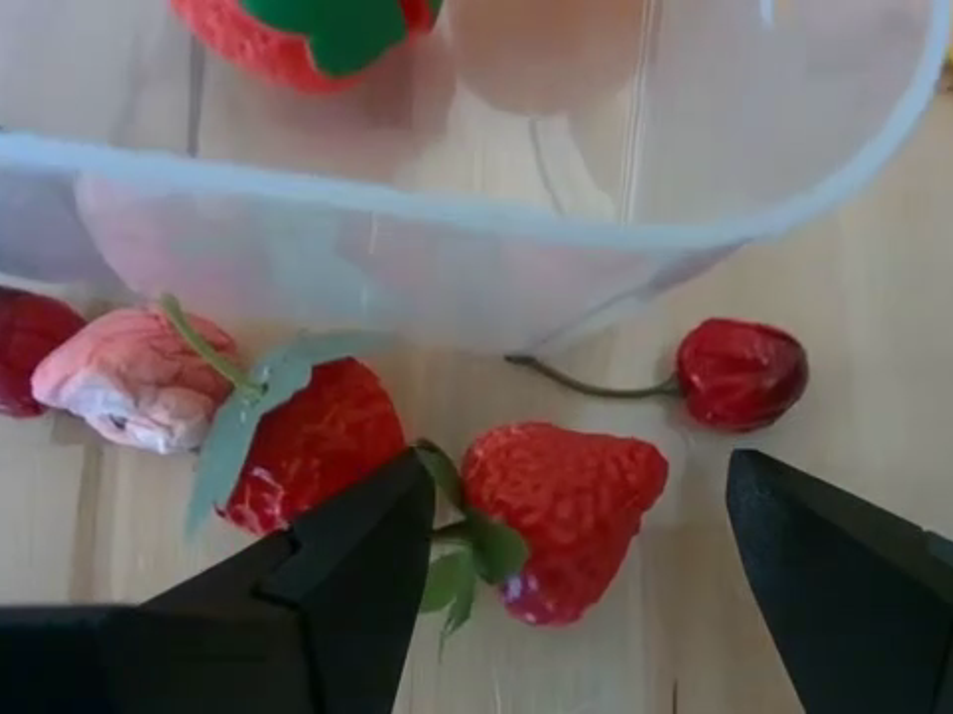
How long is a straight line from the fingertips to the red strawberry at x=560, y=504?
The gap is 12 millimeters.
